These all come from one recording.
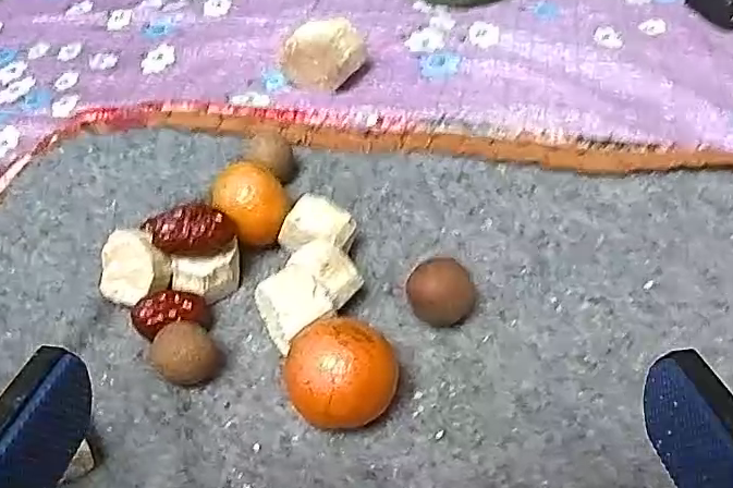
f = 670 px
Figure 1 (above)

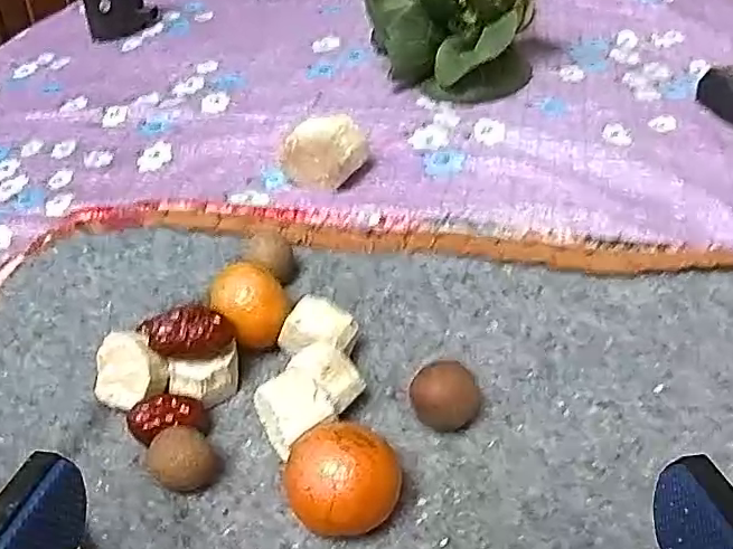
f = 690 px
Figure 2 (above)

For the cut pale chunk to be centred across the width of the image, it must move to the right.
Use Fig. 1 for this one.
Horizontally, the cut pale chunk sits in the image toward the left.
